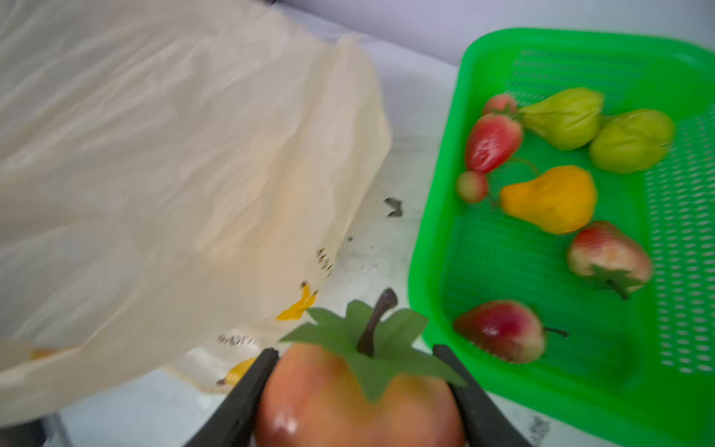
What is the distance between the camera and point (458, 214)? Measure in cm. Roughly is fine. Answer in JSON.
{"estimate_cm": 32}
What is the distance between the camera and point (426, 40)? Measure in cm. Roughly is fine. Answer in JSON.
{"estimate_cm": 45}
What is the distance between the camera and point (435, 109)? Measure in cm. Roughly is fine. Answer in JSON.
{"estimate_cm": 40}
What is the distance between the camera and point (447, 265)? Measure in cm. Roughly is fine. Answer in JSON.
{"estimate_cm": 30}
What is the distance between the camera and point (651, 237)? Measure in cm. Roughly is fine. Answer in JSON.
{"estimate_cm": 27}
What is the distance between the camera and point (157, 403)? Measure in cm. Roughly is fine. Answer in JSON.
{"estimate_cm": 28}
